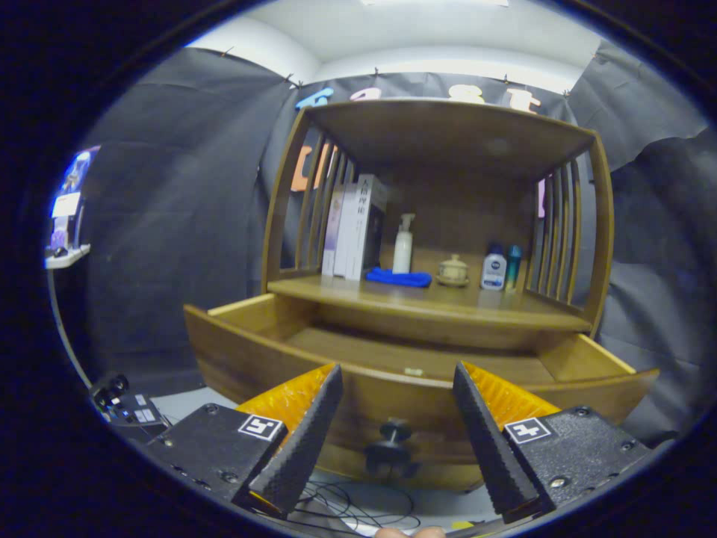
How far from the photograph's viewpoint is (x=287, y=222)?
118.2cm

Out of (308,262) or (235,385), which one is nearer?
(235,385)

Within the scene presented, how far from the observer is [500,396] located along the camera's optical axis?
86 millimetres

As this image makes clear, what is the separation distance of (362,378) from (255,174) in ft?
4.284

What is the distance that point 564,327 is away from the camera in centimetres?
23.4

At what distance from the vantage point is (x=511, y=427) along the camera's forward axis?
0.175 ft

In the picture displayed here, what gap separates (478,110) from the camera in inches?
11.11

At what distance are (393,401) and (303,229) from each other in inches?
16.07

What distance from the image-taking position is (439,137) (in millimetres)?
423

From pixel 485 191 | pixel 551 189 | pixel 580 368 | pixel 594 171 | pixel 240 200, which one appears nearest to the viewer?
pixel 580 368

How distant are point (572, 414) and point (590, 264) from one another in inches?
37.88

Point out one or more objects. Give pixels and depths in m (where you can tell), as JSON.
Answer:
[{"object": "folded blue cloth", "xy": [399, 278], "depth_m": 0.520}, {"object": "desk", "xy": [444, 302]}, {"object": "drawer", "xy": [257, 359], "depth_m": 0.186}, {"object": "small lidded jar", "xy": [453, 270], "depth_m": 0.539}, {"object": "dark round knob", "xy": [388, 447]}, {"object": "wooden cabinet", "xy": [597, 224], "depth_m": 0.228}]

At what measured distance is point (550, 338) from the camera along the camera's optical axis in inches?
11.82

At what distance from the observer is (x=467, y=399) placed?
0.098m

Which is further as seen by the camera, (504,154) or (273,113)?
(273,113)

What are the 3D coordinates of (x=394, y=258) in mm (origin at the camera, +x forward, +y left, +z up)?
(619, -93, 30)

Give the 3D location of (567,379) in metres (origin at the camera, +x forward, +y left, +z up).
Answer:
(0.207, -0.289, -0.187)

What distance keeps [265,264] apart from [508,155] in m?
0.566
